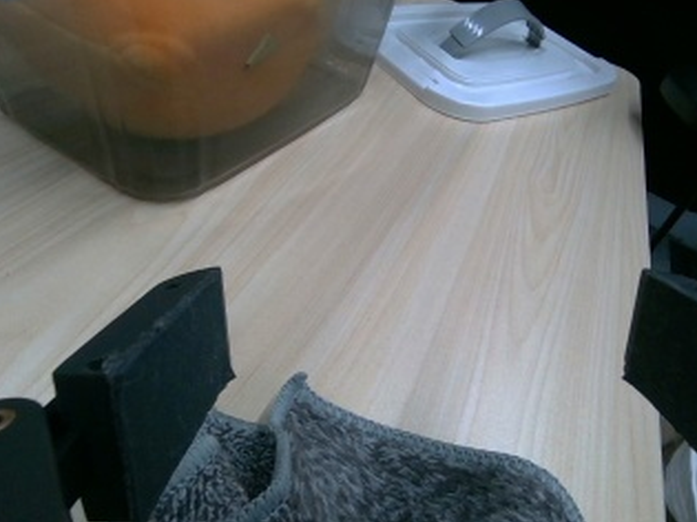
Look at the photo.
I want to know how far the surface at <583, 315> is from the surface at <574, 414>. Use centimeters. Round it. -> About 6 cm.
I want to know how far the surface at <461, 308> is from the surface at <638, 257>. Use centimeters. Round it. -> About 13 cm.
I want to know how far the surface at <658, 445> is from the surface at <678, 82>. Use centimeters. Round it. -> About 31 cm.
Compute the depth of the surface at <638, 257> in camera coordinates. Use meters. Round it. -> About 0.27 m.
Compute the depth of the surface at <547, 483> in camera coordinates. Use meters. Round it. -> About 0.14 m.
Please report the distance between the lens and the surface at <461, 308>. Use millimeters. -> About 224 mm.
